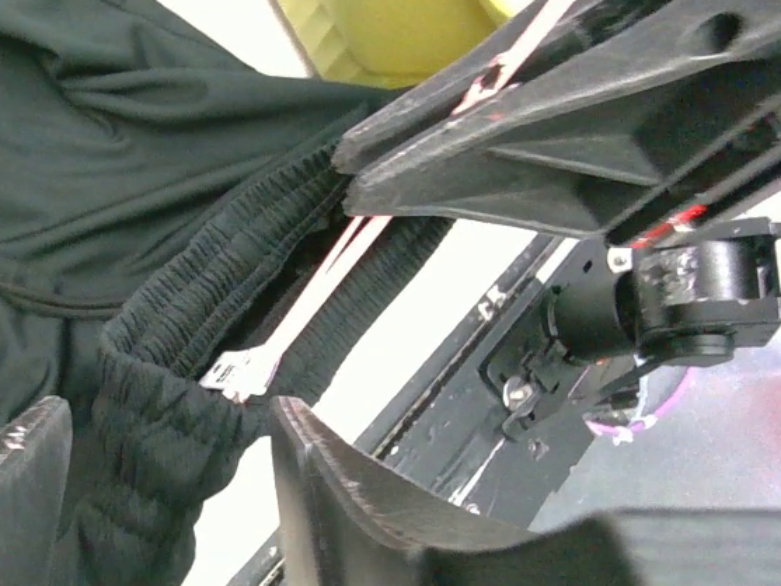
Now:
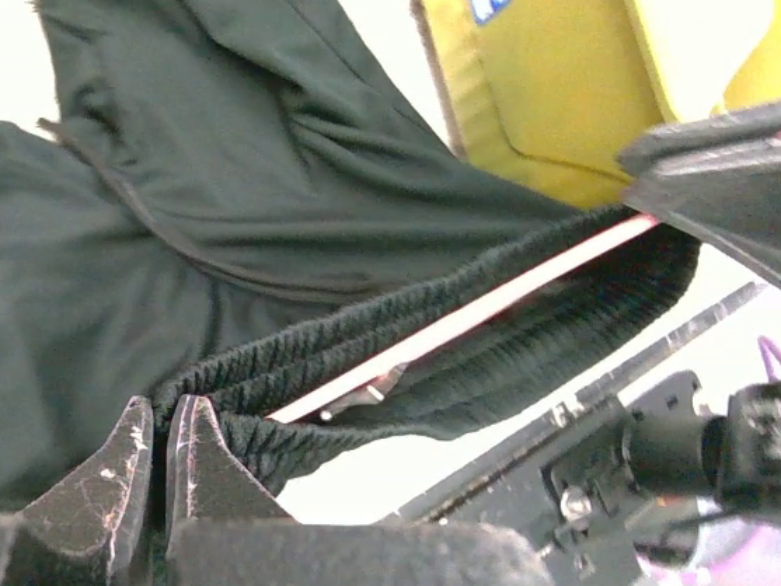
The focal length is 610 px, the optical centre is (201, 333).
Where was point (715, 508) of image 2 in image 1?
[641, 360]
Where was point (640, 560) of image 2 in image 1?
[589, 424]
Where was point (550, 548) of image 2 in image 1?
[502, 442]
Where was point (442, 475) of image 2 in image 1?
[383, 405]
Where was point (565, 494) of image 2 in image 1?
[505, 386]
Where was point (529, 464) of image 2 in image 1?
[465, 368]
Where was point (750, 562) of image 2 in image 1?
[687, 397]
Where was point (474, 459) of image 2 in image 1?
[410, 378]
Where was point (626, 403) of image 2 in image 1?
[544, 279]
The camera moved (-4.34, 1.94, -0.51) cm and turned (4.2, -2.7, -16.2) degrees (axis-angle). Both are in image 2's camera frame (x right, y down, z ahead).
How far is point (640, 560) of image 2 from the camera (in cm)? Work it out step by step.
In image 1: (589, 424)
Lens distortion: small
Corrected for the turn = (589, 424) rotated by (-4.2, 2.7, 16.2) degrees = (589, 588)
Shift in x = 589 - 640 = -51 px
Pixels from centre = 589 - 201 = 388 px
Depth = (focal length * move right - pixels from centre * move ahead) / shift = (610 * (-4.34) - 388 * (-0.51)) / (-51) = (-2647.4 - (-197.88)) / (-51) = -2449.52 / (-51) = 48.0 cm
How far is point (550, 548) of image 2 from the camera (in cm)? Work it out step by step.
In image 1: (502, 442)
Lens distortion: small
Corrected for the turn = (502, 442) rotated by (-4.2, 2.7, 16.2) degrees = (494, 580)
Shift in x = 494 - 550 = -56 px
Pixels from centre = 494 - 201 = 293 px
Depth = (focal length * move right - pixels from centre * move ahead) / shift = (610 * (-4.34) - 293 * (-0.51)) / (-56) = (-2647.4 - (-149.43)) / (-56) = -2497.97 / (-56) = 44.6 cm
